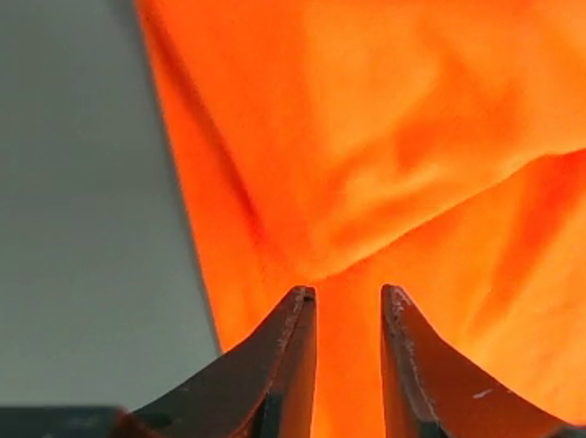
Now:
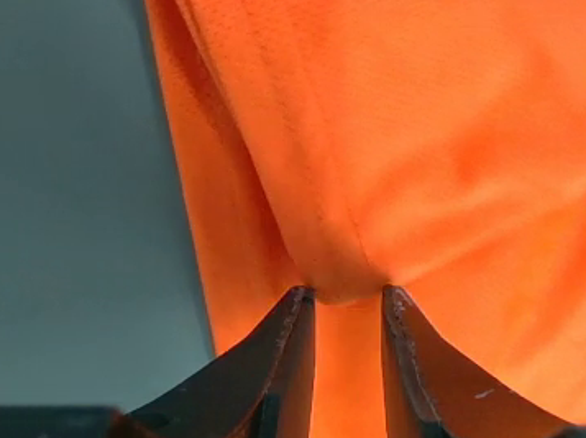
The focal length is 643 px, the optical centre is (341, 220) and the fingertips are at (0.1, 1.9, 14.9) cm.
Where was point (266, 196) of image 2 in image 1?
[246, 187]
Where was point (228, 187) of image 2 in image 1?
[218, 182]
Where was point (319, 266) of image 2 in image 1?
[294, 247]
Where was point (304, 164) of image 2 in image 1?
[273, 159]
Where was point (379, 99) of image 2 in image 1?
[327, 100]
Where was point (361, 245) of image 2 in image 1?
[327, 225]
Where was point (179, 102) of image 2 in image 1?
[173, 108]
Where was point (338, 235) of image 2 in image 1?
[307, 217]
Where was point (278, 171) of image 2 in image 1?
[253, 166]
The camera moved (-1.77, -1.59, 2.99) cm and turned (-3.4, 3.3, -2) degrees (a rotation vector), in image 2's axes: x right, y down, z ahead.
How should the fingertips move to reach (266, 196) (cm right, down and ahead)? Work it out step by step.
In image 1: (246, 187)
Lens distortion: small
With the camera's turn undone = (246, 187) rotated by (3.4, -3.3, 2) degrees = (209, 144)
Parallax in x = 209 − 266 = -57 px
Pixels from centre = 209 − 341 = -132 px
Depth = (focal length × move right − pixels from centre × move ahead) / parallax = (643 × (-1.77) − (-132) × 2.99) / (-57) = (-1138.11 − (-394.68)) / (-57) = -743.43 / (-57) = 13.0 cm
Right of the camera = (x − centre x) × depth / focal length = (266 − 341) × 13.0 / 643 = -1.5 cm
Down from the camera = (y − centre y) × depth / focal length = (196 − 220) × 13.0 / 643 = -0.5 cm
Offset = (right, down, depth) − fingertips = (-1.5, -0.5, 13.0) − (0.1, 1.9, 14.9) = (-1.6, -2.4, -1.9) cm
Would the fingertips close on that exact spot? no
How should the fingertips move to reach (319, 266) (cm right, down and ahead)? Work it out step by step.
In image 1: (294, 247)
Lens distortion: small
With the camera's turn undone = (294, 247) rotated by (3.4, -3.3, 2) degrees = (256, 207)
Parallax in x = 256 − 319 = -63 px
Pixels from centre = 256 − 341 = -85 px
Depth = (focal length × move right − pixels from centre × move ahead) / parallax = (643 × (-1.77) − (-85) × 2.99) / (-63) = (-1138.11 − (-254.15)) / (-63) = -883.96 / (-63) = 14.0 cm
Right of the camera = (x − centre x) × depth / focal length = (319 − 341) × 14.0 / 643 = -0.5 cm
Down from the camera = (y − centre y) × depth / focal length = (266 − 220) × 14.0 / 643 = 1.0 cm
Offset = (right, down, depth) − fingertips = (-0.5, 1.0, 14.0) − (0.1, 1.9, 14.9) = (-0.6, -0.9, -0.9) cm
Would the fingertips close on that exact spot? maybe
